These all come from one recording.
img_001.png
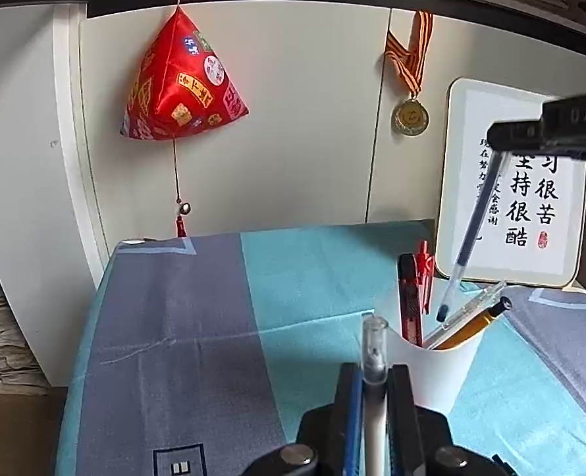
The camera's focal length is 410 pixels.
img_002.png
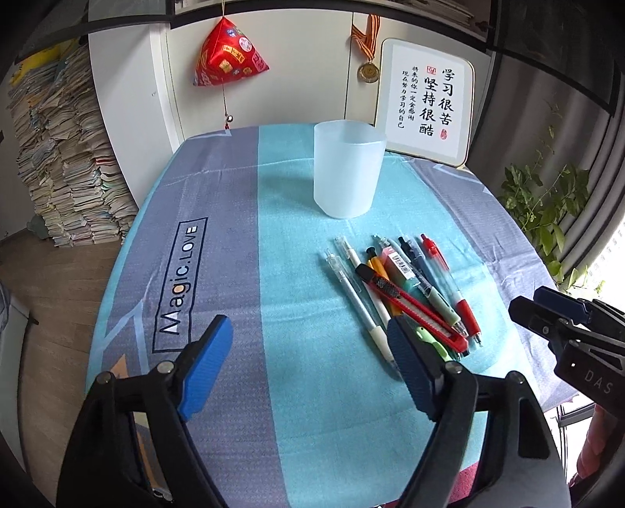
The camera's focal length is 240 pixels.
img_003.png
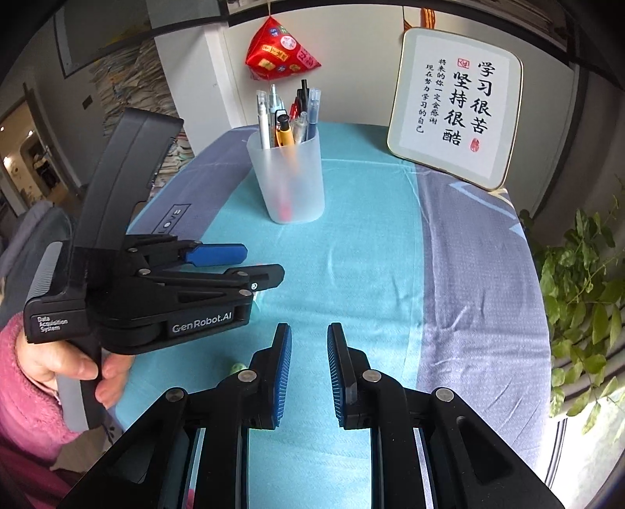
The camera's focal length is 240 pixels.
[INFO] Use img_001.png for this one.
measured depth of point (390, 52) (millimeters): 631
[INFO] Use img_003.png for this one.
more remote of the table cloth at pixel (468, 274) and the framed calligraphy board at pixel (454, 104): framed calligraphy board
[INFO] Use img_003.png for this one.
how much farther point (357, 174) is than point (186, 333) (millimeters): 216
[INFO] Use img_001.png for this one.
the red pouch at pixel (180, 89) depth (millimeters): 491
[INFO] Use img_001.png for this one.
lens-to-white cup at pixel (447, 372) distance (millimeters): 233
